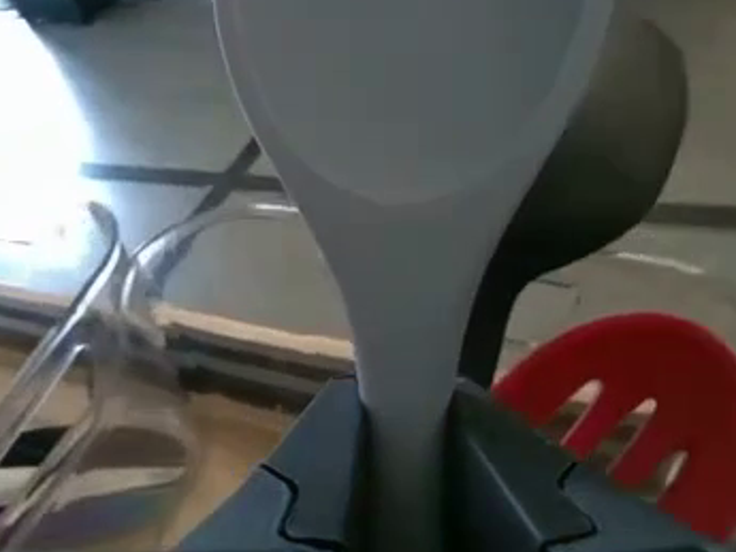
- What's the 3D distance the darker grey spoon @ (x=619, y=141) to the red slotted spatula @ (x=696, y=391) (cm)? Use a full sentence.
- The distance separating the darker grey spoon @ (x=619, y=141) and the red slotted spatula @ (x=696, y=391) is roughly 6.2 cm.
- Of the red slotted spatula @ (x=696, y=391) and the light grey spoon @ (x=412, y=90), which one is farther from the camera? Use a full sentence.
- Comparing the light grey spoon @ (x=412, y=90) with the red slotted spatula @ (x=696, y=391), the object at greater depth is the red slotted spatula.
- How far away does the darker grey spoon @ (x=619, y=141) sit from the point where this was shot (cm)? Use a full sentence.
- From the lens, the darker grey spoon @ (x=619, y=141) is about 17.3 cm away.
- Is point (x=312, y=13) or is point (x=150, y=184) the farther one from the camera? Use a full sentence.
- Of point (x=312, y=13) and point (x=150, y=184), the one sitting further away is point (x=150, y=184).
- depth check: point (x=188, y=420) vs point (x=395, y=239), which is farther
Use a full sentence.
- When point (x=188, y=420) and point (x=395, y=239) are compared by camera distance, the farther is point (x=188, y=420).
- depth check: point (x=141, y=128) vs point (x=506, y=331), which is farther
Tell me briefly.
- For point (x=141, y=128) versus point (x=506, y=331), the deeper object is point (x=141, y=128).
